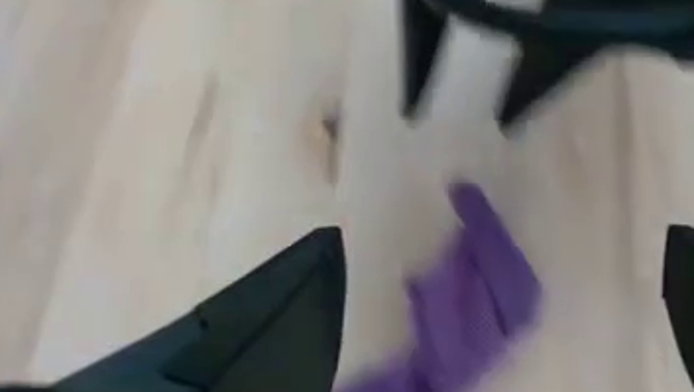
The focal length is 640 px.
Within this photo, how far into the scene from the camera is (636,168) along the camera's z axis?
0.264 m

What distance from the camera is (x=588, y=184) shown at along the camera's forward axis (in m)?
0.259

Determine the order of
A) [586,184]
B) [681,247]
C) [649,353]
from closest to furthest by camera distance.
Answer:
[681,247] → [649,353] → [586,184]

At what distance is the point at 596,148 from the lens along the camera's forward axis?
10.50 inches

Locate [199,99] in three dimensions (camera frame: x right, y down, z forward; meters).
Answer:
(-0.057, -0.039, 0.263)

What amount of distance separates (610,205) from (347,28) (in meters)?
0.138

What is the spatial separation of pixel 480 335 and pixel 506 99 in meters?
0.091

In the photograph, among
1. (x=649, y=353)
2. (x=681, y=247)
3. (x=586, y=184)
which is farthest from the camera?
(x=586, y=184)

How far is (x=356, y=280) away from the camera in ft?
0.780

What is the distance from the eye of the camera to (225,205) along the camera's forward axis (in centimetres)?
24.6

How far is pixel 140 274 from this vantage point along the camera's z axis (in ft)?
0.768

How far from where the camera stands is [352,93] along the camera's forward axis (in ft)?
0.881

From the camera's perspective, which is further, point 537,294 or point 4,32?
point 4,32

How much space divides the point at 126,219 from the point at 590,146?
188mm

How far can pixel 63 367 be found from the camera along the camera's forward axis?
22.1 centimetres

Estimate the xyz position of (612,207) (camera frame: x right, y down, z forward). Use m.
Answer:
(0.112, 0.005, 0.256)

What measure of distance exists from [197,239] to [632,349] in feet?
0.549

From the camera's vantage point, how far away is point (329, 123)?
0.861 ft

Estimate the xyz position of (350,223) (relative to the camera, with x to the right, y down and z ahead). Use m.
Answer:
(0.002, 0.010, 0.246)

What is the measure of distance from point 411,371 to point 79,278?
117 millimetres

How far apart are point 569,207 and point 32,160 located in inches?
8.08

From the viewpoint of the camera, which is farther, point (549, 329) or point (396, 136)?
point (396, 136)
